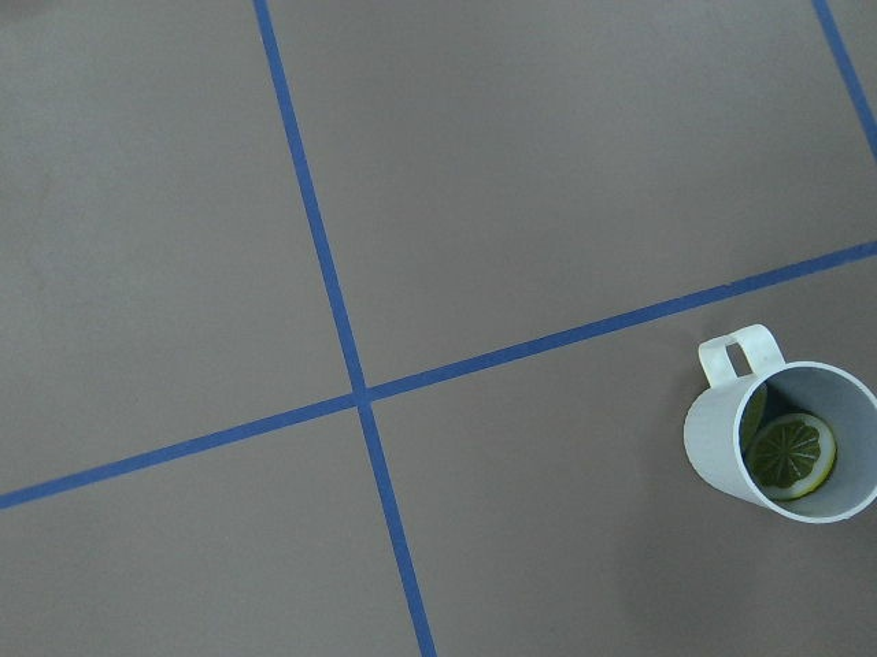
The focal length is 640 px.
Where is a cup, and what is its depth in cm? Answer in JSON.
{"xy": [820, 389], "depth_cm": 37.6}
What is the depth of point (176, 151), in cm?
48.4
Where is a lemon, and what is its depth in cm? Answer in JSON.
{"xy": [789, 455], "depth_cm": 39.8}
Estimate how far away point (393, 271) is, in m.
0.46
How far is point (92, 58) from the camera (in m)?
0.50
